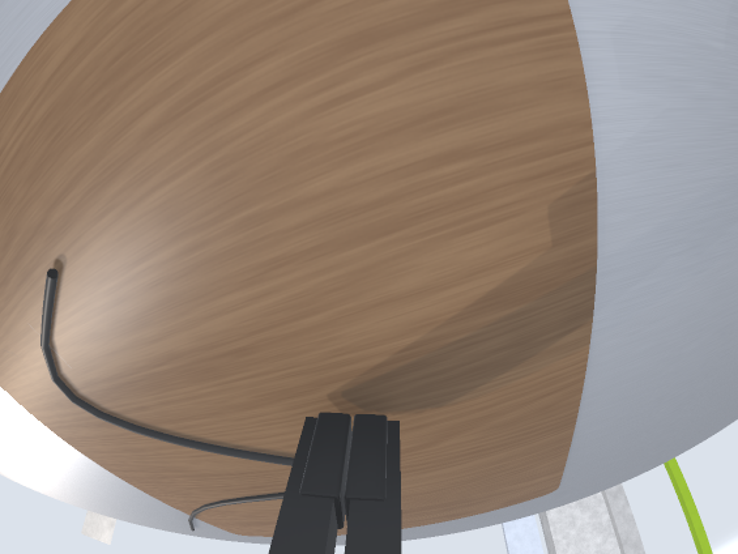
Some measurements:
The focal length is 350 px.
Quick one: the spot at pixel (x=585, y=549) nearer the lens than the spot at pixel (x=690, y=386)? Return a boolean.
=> false
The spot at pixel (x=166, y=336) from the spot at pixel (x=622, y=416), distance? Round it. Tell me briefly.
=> The distance is about 20 centimeters.
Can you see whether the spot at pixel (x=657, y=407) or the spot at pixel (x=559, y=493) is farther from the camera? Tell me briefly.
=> That's the spot at pixel (x=559, y=493).
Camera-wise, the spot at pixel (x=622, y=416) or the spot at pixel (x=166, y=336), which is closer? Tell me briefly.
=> The spot at pixel (x=166, y=336) is closer to the camera.
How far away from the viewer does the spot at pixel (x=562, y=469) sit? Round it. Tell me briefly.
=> Approximately 17 centimeters.
